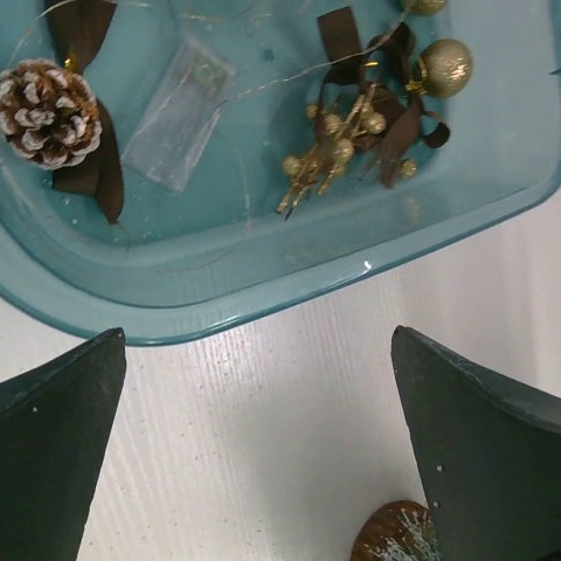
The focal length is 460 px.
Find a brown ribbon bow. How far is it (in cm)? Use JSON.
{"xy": [78, 23], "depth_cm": 21.2}
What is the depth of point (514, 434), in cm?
7.6
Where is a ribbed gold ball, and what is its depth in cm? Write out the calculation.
Location: (448, 57)
Edges: (443, 38), (452, 95)
Span in the image = √((452 - 443)² + (95 - 38)²) = 58 px
Actual span ≈ 3.7 cm
Distance from the camera = focal length × actual span / span in the image = 460 × 3.7 / 58 = 29.3 cm
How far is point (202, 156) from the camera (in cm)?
25.3
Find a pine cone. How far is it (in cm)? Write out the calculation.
Location: (44, 108)
Edges: (6, 136), (92, 90)
Span in the image = √((92 - 6)² + (136 - 90)²) = 98 px
Actual span ≈ 4.0 cm
Distance from the camera = focal length × actual span / span in the image = 460 × 4.0 / 98 = 18.8 cm
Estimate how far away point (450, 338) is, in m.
0.365
